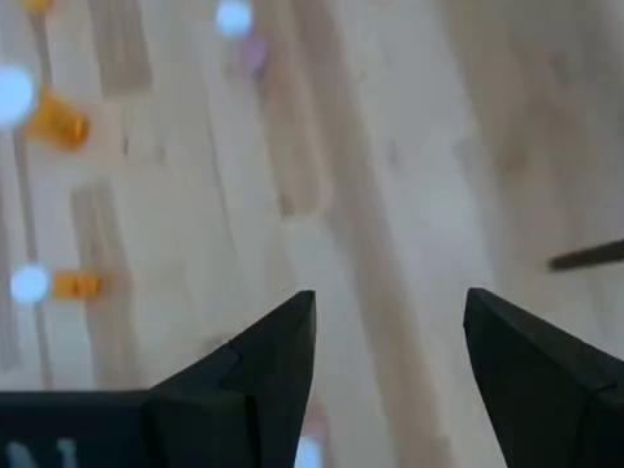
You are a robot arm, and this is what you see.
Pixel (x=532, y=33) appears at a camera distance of 13.5 inches.
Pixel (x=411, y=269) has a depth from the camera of 13.0 inches.
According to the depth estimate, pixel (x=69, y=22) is 16.2 inches from the camera.
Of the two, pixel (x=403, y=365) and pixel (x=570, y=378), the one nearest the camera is pixel (x=570, y=378).
